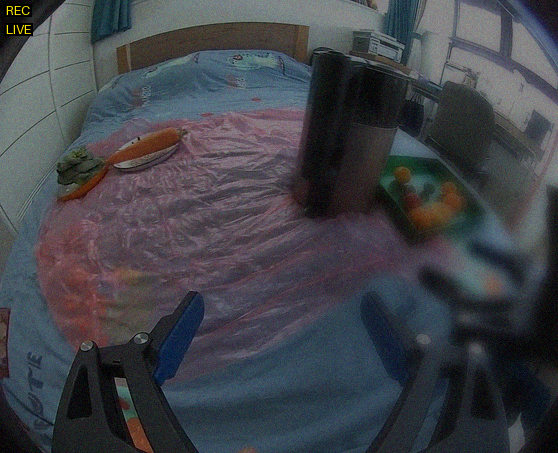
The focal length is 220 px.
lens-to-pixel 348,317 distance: 215 millimeters
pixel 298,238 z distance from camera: 276 millimeters
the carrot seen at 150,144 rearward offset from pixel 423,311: 186 millimeters
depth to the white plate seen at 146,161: 384 millimeters
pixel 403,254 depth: 265 millimeters
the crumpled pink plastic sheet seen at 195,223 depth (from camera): 291 millimeters
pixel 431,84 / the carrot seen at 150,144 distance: 1809 millimeters
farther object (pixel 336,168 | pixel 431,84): Pixel 431,84
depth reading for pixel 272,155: 388 millimeters
